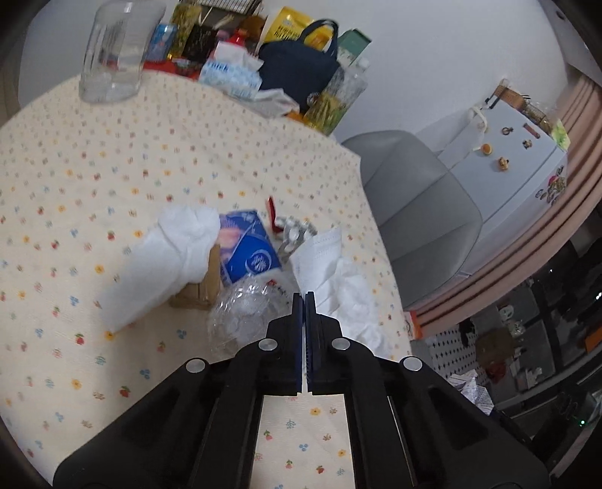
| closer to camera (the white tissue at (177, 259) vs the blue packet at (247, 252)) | the white tissue |
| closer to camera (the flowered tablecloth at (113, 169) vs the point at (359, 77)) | the flowered tablecloth at (113, 169) |
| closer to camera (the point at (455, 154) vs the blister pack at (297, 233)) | the blister pack at (297, 233) |
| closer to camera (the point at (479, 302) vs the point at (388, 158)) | the point at (388, 158) |
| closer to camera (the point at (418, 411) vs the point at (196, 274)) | the point at (418, 411) |
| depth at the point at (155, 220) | 173 millimetres |
